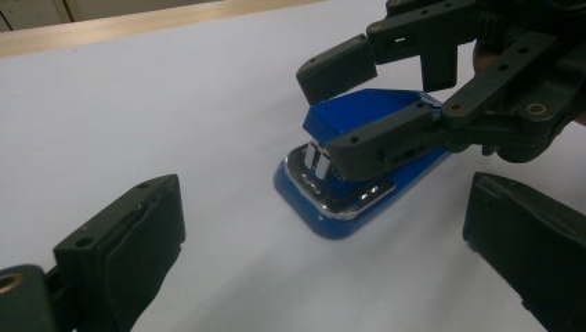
Find the depth of the spot at (409,204). 182 mm
How far into the scene is the spot at (530,75), counting from the camera? 110 mm
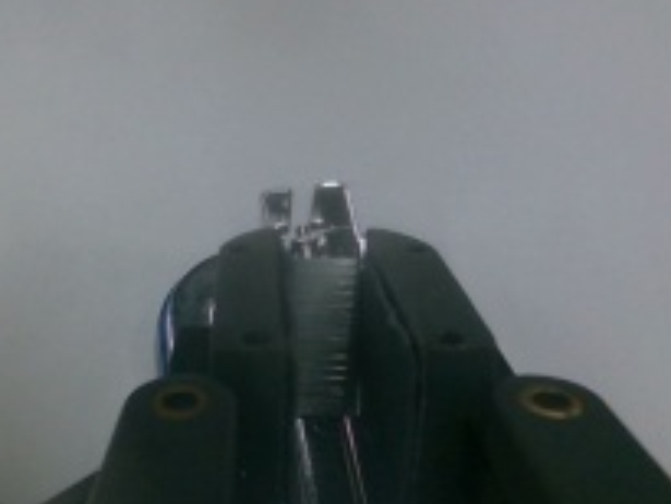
Find the depth of the spot at (24,106). 177 mm
How far into the scene is the spot at (544,178), counting from the camera? 179 mm
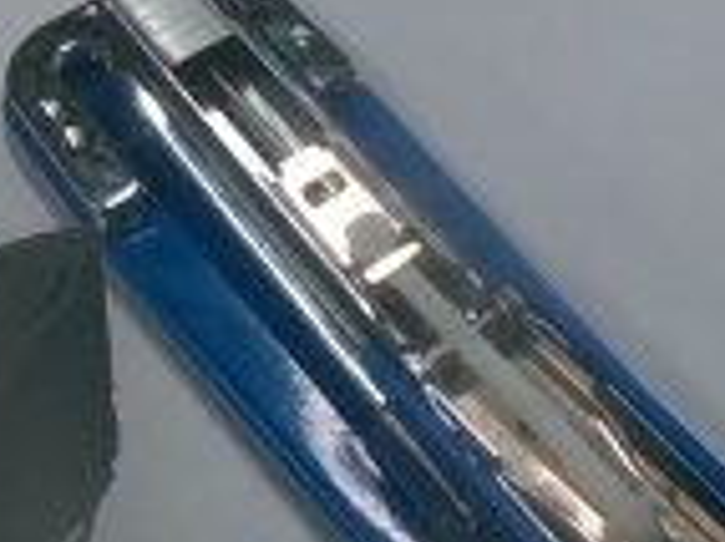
Find the depth of the spot at (139,372). 184 mm
How far into the scene is the spot at (707,428), counting from the camera? 172 mm
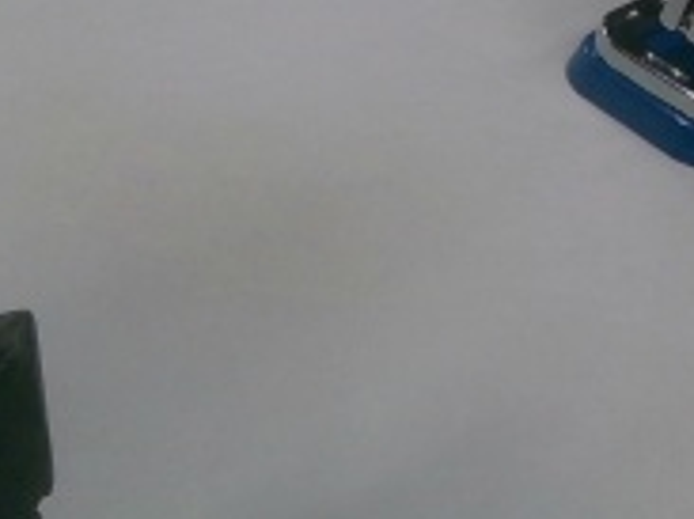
Find the depth of the spot at (411,130). 224 mm
How far into the scene is the spot at (92,399), counting from the camera? 159 mm
